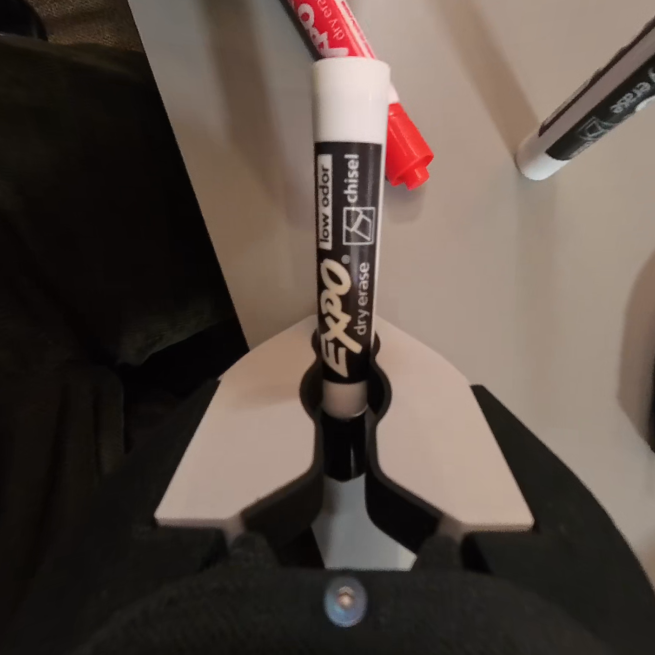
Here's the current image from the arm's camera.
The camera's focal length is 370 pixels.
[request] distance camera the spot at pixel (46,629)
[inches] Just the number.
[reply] 2.0
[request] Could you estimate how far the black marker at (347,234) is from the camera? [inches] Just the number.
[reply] 3.7
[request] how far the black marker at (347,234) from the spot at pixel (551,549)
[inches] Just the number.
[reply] 3.0
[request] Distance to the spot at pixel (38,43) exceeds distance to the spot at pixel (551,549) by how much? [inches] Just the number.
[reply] 7.2
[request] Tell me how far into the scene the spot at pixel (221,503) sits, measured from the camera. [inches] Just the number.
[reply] 2.6
